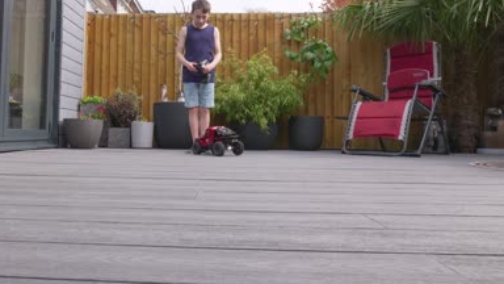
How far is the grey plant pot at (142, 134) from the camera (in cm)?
514.5
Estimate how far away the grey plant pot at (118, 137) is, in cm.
518.0
